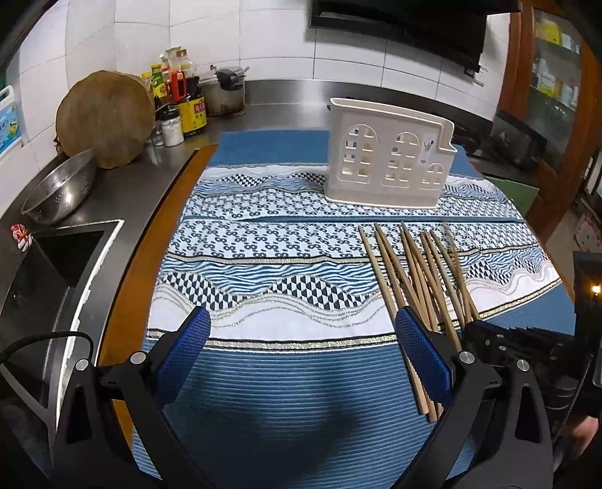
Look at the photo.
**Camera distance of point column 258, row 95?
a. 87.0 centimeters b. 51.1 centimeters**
a

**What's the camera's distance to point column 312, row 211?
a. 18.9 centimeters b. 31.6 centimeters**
b

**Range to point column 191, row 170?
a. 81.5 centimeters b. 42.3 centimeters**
b

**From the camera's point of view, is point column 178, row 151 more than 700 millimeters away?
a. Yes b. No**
b

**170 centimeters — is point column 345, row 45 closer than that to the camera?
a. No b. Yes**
b

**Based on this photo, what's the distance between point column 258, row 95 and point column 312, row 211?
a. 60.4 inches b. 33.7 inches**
b

